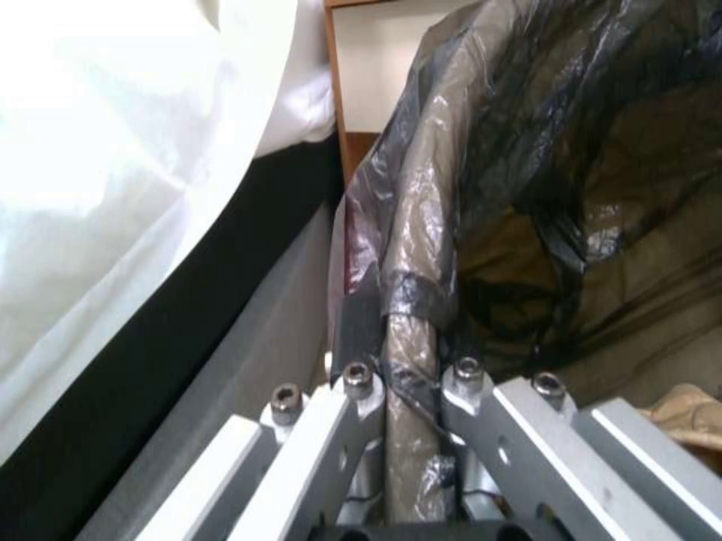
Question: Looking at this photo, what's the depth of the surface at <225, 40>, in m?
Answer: 0.312 m

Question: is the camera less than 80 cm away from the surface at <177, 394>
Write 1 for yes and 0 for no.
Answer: 1

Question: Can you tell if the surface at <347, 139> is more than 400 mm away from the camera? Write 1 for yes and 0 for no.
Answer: 1

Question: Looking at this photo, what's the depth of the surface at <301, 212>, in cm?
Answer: 59.9 cm

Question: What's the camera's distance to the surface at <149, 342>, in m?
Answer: 0.357 m

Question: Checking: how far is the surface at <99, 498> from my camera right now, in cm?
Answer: 34.0 cm

